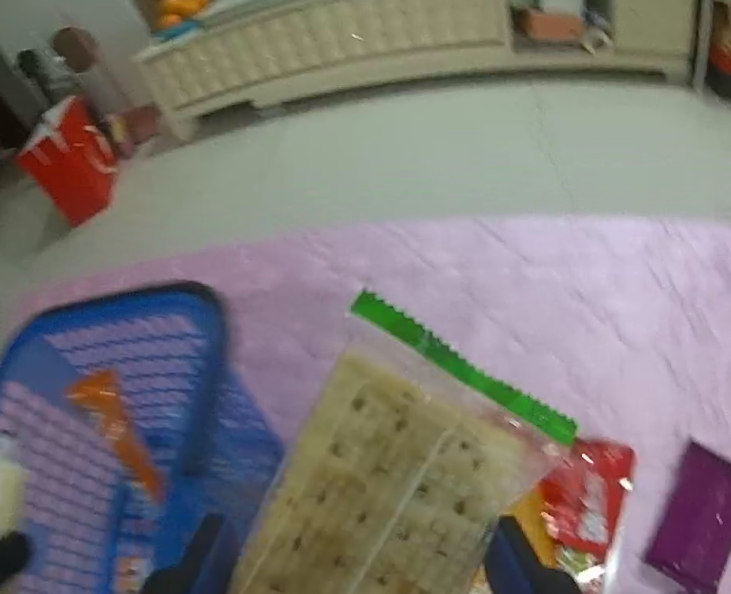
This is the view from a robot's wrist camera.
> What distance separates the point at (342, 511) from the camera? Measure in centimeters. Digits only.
8.6
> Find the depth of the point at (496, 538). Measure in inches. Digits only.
3.4
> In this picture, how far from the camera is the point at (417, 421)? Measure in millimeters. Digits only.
93
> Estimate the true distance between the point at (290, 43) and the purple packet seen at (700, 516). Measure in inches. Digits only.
56.6
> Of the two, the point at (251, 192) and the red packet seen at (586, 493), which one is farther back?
point at (251, 192)
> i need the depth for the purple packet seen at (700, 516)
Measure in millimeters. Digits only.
184
